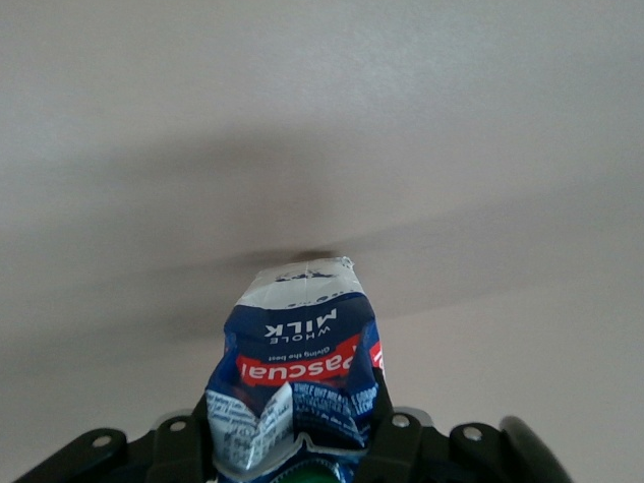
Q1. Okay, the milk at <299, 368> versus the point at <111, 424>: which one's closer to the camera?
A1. the milk at <299, 368>

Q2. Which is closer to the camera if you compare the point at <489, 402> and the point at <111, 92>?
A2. the point at <111, 92>

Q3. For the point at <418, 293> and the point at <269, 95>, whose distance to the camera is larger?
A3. the point at <418, 293>

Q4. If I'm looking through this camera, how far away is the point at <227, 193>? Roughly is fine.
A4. ~316 mm

